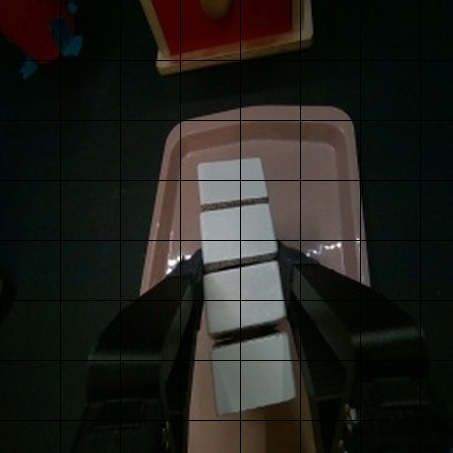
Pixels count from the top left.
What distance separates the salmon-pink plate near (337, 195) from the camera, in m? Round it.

Approx. 0.20 m.

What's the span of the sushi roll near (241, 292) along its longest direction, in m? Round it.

Approx. 0.03 m.

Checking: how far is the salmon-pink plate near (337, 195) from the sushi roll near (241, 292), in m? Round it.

Approx. 0.11 m.

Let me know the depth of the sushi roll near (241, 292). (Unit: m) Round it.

Approx. 0.12 m.

